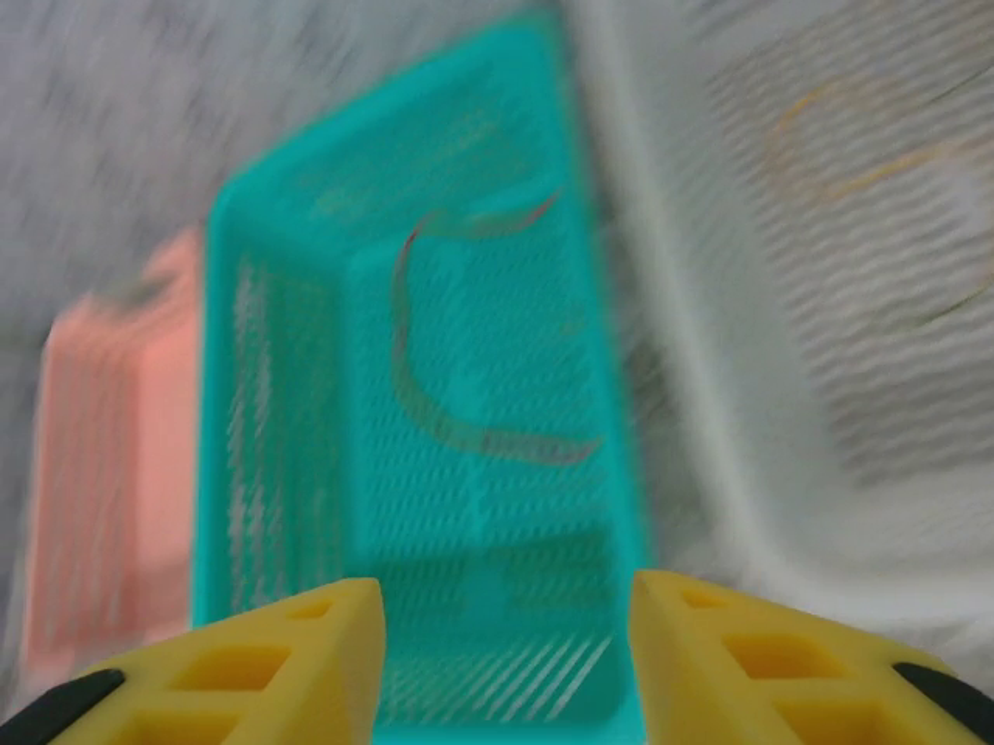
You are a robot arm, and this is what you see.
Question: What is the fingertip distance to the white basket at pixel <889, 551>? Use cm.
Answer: 26 centimeters.

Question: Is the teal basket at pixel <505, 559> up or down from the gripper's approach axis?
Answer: Down.

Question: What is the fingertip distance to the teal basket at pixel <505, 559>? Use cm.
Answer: 28 centimeters.

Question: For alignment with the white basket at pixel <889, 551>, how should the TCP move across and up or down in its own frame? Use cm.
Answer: 18 centimeters right and 12 centimeters down.

